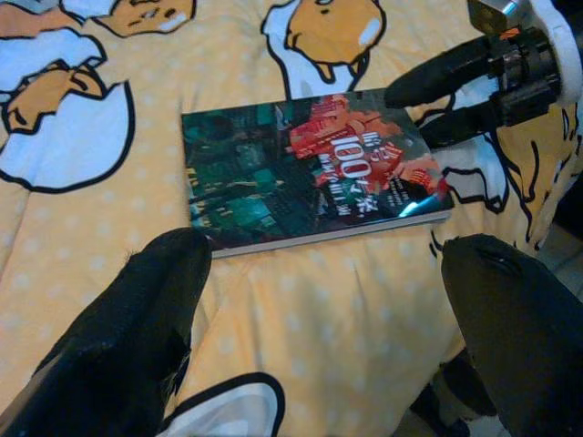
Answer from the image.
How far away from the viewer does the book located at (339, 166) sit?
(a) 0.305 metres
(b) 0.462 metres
a
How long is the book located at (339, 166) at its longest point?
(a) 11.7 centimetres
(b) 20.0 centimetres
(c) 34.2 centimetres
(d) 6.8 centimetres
b
